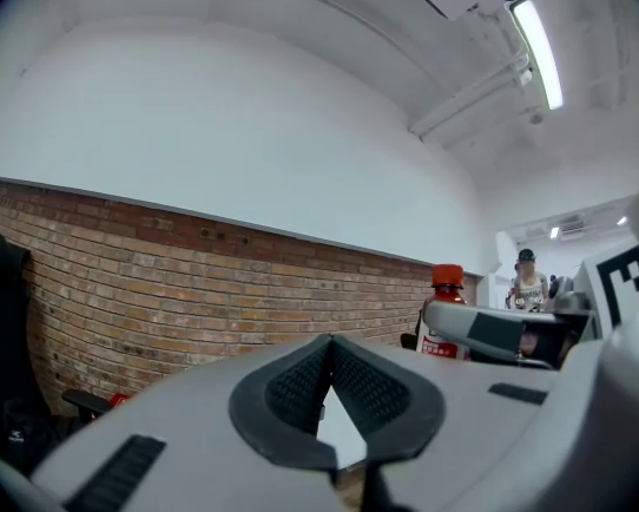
distance from camera to the point at (285, 395)	7 cm
the point at (203, 342) camera range	70 cm
range to the point at (446, 286)	14 cm
range to the point at (235, 133)	72 cm
range to the point at (268, 356)	8 cm
the point at (263, 260)-the point at (338, 294) closer to camera	The point at (263, 260)
range the point at (285, 395) to the point at (203, 342)	88 cm
